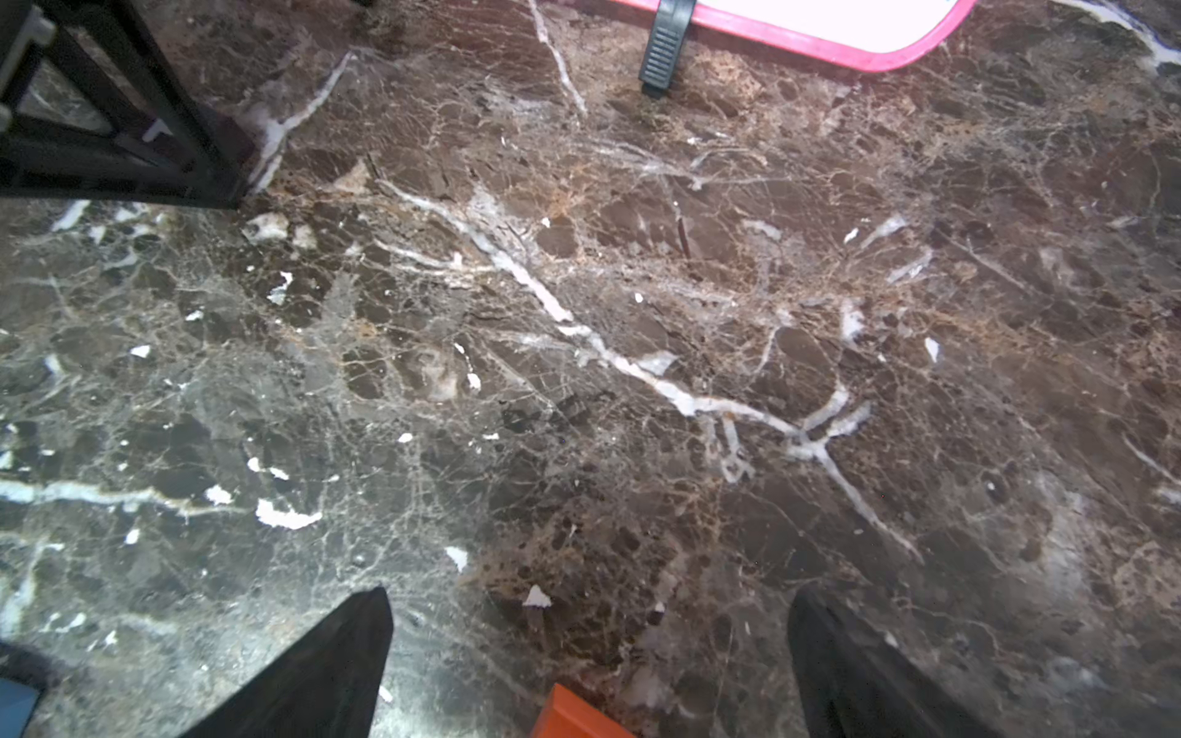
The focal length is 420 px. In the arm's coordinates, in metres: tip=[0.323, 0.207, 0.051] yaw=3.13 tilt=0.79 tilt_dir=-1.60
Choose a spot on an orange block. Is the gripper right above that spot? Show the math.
Orange block: at (574, 716)
Going straight down, the gripper lands at: (584, 587)
Gap right in the picture ≈ -0.003 m
Gap up in the picture ≈ -0.029 m
Picture right, in the arm's axes = (cos(yaw), sin(yaw)) = (cos(3.13), sin(3.13)) = (-1.000, 0.012)
Picture up, in the arm's axes = (-sin(yaw), cos(yaw)) = (-0.012, -1.000)
Move = gap right · picture right + gap up · picture up = -0.003 · (-1.000, 0.012) + (-0.029) · (-0.012, -1.000) = (0.003, 0.029) m
New position = tip + move = (0.323, 0.207) + (0.003, 0.029) = (0.326, 0.236) m
Distance to move = √(0.003² + 0.029²) = 0.029 m
Lined up (within 0.02 m)? 0.029 ≥ 0.02, so no
